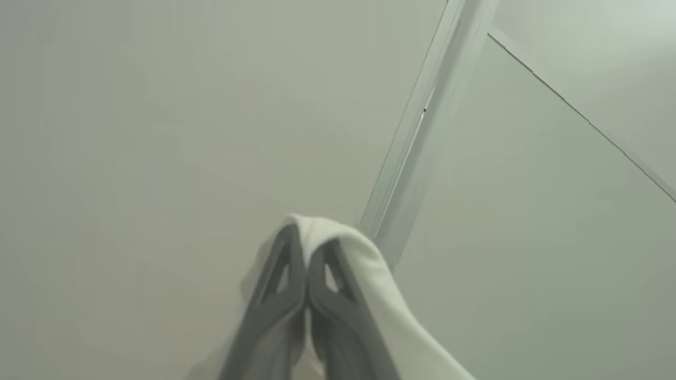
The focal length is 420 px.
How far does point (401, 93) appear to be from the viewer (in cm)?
53.1

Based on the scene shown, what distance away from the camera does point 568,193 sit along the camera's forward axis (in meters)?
0.670

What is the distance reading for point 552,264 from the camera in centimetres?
65.5

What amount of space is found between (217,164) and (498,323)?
450 millimetres

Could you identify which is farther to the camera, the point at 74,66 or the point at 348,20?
the point at 348,20

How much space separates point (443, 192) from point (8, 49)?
0.481 meters

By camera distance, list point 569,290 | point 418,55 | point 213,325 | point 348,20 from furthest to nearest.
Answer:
1. point 569,290
2. point 418,55
3. point 348,20
4. point 213,325

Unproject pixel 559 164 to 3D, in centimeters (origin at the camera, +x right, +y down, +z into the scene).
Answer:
(33.5, -3.8, 66.2)

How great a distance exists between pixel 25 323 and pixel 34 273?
0.141 feet

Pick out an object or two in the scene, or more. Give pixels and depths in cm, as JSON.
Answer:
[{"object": "metal post", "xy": [441, 76], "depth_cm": 54.6}]

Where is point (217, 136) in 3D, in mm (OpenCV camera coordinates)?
(-119, -53, 417)

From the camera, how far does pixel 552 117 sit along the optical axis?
2.142 feet

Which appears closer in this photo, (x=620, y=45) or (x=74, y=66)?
(x=74, y=66)

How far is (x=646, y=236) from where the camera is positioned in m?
0.769

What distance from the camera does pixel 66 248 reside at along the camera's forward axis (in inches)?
13.74

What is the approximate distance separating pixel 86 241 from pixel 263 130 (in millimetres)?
198

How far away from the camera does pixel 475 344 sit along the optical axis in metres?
0.589

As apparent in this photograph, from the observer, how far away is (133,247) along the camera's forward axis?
0.378 metres
